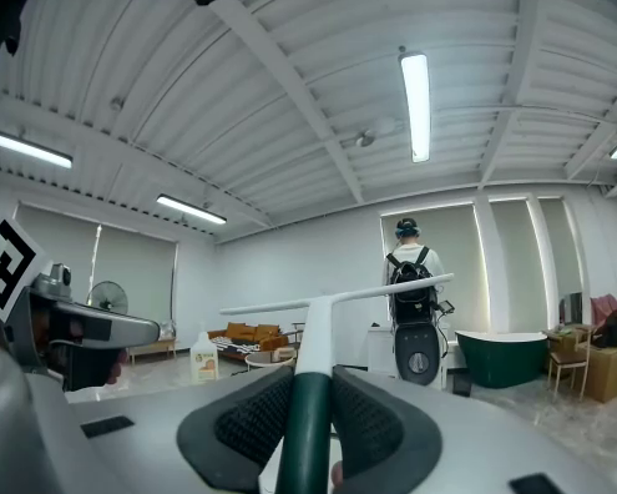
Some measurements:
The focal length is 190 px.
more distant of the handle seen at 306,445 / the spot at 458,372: the spot at 458,372
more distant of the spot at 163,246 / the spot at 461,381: the spot at 163,246
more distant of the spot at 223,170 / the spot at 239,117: the spot at 223,170
